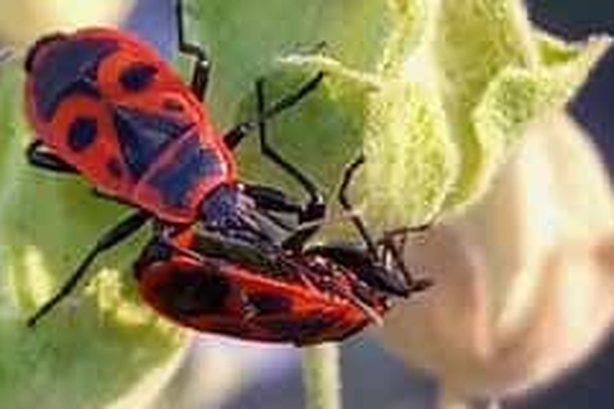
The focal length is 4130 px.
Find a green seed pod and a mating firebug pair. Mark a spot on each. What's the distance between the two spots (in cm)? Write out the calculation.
Green seed pod: pixel (387, 39), depth ~ 15.7 cm
Mating firebug pair: pixel (200, 198), depth ~ 16.5 cm
Offset in the image plane ~ 1.0 cm
Depth offset = 16.5 - 15.7 = 0.8 cm
Total distance = sqrt(offset in the image plane**2 + depth offset**2) = sqrt(1.0**2 + 0.8**2) = 1.3 cm
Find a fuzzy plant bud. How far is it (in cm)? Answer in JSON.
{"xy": [6, 279], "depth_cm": 16.5}
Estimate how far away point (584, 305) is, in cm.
18.5
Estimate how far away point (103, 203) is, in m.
0.166
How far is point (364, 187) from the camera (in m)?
0.159
